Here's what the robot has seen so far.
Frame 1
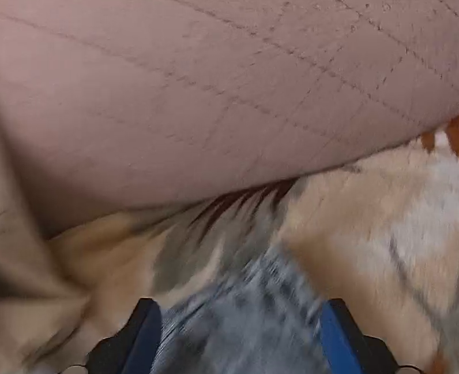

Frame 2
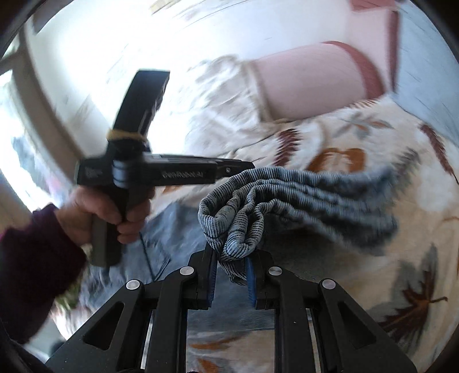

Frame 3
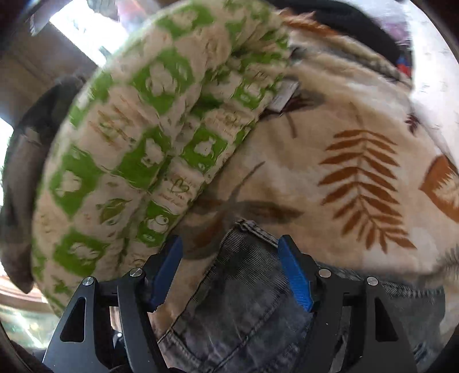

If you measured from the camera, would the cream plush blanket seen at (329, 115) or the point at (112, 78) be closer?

I'd say the point at (112, 78).

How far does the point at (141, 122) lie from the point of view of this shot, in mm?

It's roughly 97 mm from the lens.

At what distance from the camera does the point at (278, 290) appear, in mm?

Roughly 114 mm from the viewpoint.

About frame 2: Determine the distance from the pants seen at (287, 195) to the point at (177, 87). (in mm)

About 553 mm, straight-line.

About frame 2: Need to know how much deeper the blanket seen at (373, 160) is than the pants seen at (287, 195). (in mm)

Roughly 102 mm farther from the camera.

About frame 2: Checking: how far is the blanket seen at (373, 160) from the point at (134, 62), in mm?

About 1013 mm apart.

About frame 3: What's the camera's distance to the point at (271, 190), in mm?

Maybe 172 mm.

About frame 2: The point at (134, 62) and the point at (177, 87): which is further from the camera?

The point at (134, 62) is deeper.

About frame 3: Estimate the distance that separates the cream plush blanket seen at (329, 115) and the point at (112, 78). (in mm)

My estimate is 224 mm.

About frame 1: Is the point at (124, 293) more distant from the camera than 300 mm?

No

